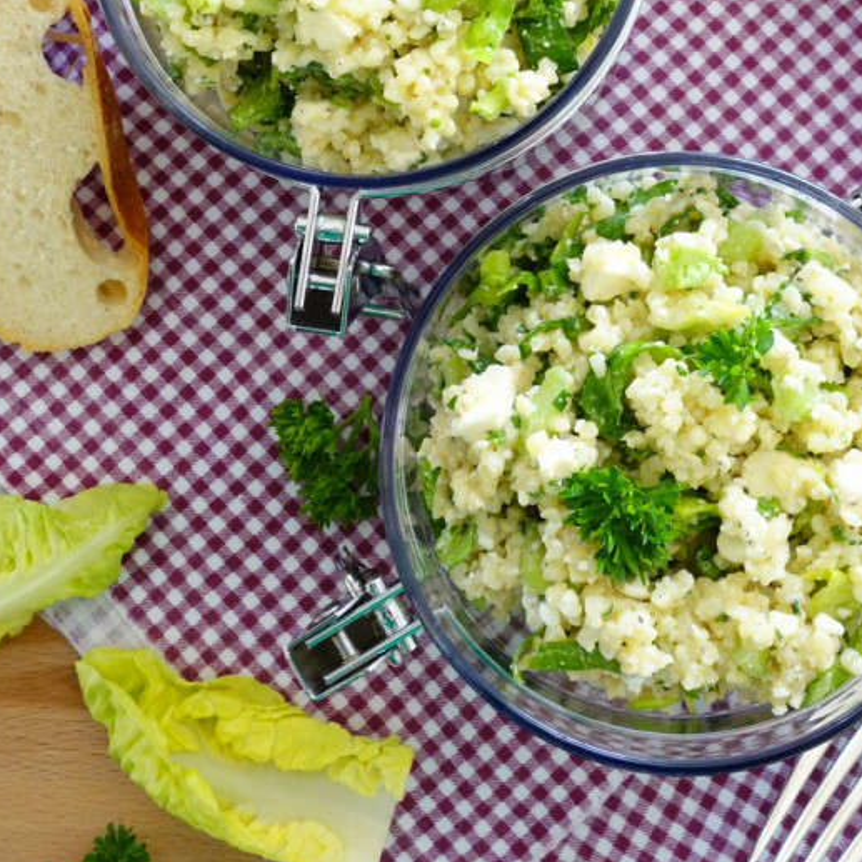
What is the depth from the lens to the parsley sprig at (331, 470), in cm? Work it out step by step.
Opposite edges: (321, 399), (321, 530)
Real size across the line of sight ~ 2.7 cm
Size in pixels = 530 - 399 = 131 px
Focal length ~ 2460 px
Distance from the camera = focal length * real size / size in pixels = 2460 * 2.7 / 131 = 50.7 cm
